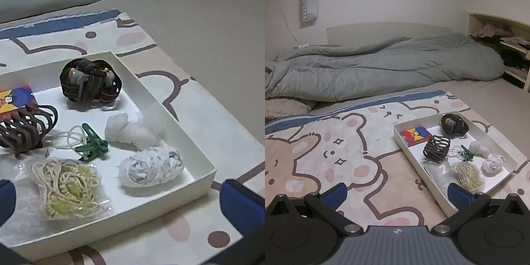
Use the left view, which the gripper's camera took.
[INFO] the crumpled paper ball at column 150, row 166 camera depth (centimetres): 37
[INFO] estimated depth of the white shallow box at column 203, row 176 (centimetres): 35
[INFO] the crumpled paper ball at column 150, row 166 width estimate (centimetres): 5
